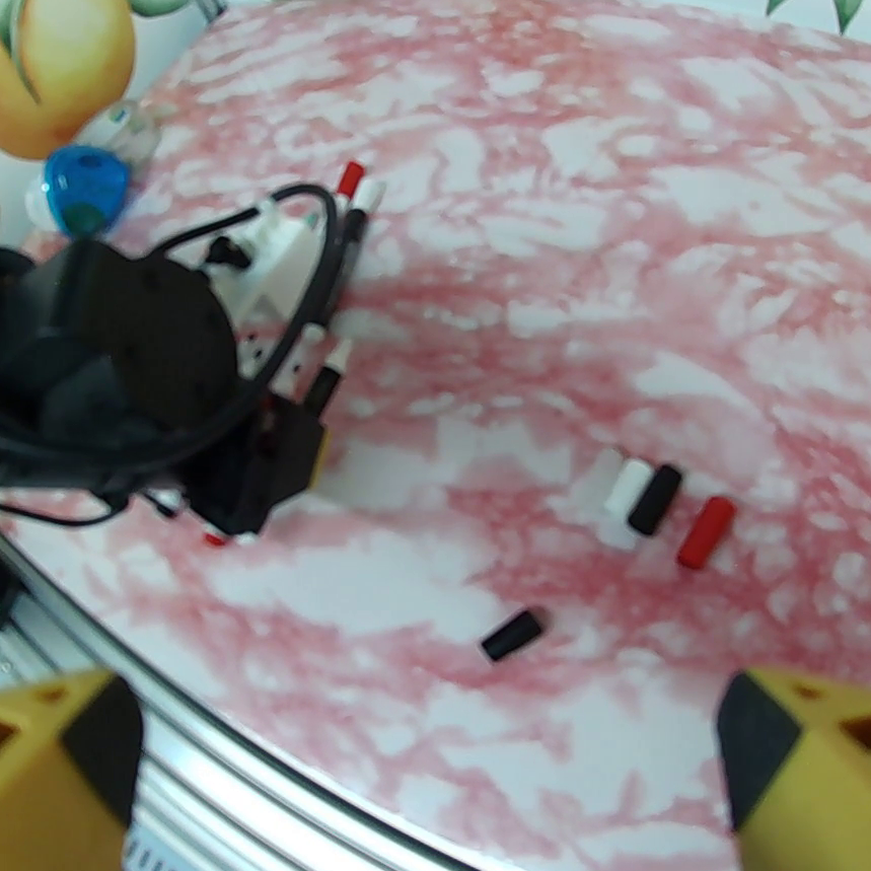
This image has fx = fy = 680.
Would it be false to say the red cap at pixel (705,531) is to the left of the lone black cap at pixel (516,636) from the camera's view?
yes

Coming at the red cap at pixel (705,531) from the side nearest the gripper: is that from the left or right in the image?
left

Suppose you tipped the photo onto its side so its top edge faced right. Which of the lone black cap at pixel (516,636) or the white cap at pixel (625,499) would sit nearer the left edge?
the lone black cap

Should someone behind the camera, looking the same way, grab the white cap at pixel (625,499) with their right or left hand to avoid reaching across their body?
right

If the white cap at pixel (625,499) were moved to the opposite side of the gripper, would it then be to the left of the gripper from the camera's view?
yes

